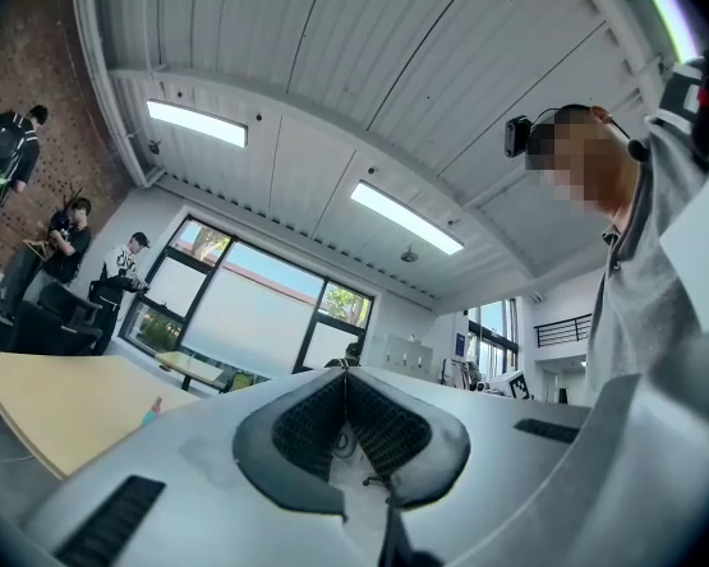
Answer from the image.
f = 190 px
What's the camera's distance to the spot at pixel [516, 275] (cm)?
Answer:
About 224.4cm.
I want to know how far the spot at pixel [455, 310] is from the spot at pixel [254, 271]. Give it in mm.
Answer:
About 3483mm.
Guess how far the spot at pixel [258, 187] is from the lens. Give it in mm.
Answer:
About 2150mm.
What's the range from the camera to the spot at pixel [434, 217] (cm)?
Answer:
About 197.1cm.
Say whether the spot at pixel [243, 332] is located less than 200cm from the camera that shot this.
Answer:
No.
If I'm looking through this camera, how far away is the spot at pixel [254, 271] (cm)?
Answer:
About 287.2cm.
